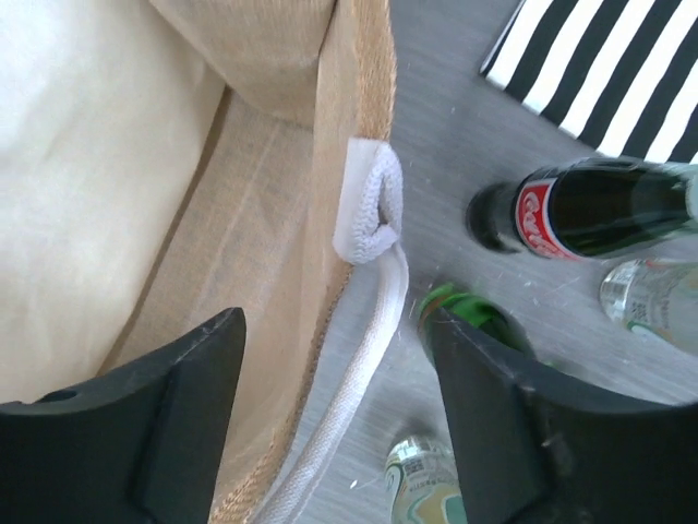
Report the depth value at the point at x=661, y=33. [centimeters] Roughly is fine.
That's 35 cm.
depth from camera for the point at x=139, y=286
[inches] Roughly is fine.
14 in.
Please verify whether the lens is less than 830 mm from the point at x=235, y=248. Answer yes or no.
Yes
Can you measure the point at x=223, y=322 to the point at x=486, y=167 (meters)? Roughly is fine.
Looks like 0.31 m.
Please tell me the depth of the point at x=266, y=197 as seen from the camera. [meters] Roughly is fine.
The camera is 0.37 m from the point at x=266, y=197.
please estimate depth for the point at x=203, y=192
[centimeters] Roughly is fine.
About 37 cm.
